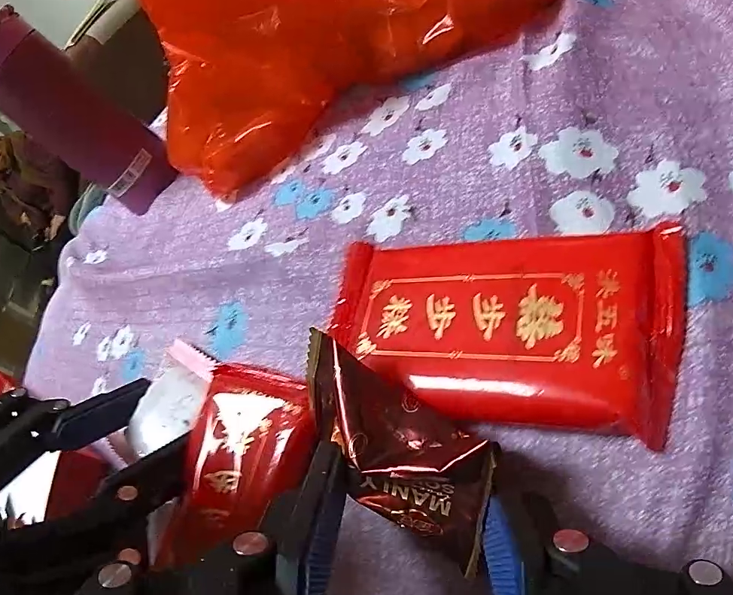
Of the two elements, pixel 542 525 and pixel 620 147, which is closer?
pixel 542 525

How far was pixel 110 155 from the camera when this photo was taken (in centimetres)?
30.0

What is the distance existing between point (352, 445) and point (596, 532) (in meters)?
0.07

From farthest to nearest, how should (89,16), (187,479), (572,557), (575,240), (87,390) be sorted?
(89,16)
(87,390)
(187,479)
(575,240)
(572,557)

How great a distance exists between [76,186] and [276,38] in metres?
2.26

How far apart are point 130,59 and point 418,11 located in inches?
50.58

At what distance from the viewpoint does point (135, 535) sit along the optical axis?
4.98 inches

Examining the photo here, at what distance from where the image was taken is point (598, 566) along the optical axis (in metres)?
0.06

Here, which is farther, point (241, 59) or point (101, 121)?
point (101, 121)

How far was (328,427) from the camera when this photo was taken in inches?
4.72

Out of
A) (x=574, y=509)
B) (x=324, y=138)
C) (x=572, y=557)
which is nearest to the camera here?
(x=572, y=557)

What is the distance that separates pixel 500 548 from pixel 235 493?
92mm

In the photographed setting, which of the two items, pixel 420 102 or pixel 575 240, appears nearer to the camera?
pixel 575 240

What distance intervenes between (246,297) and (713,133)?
0.20 metres

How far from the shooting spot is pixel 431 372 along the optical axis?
4.99 inches

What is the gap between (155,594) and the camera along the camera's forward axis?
0.208 feet

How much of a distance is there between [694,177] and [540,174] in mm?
54

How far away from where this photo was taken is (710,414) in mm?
90

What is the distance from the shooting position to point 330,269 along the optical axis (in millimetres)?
180

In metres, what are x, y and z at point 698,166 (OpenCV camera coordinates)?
(0.106, -0.046, 0.119)

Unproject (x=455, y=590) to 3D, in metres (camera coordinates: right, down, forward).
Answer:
(0.023, 0.080, 0.107)

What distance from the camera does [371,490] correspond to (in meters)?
0.11

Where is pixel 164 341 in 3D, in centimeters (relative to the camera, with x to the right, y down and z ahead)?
(-11.2, 2.2, 23.8)
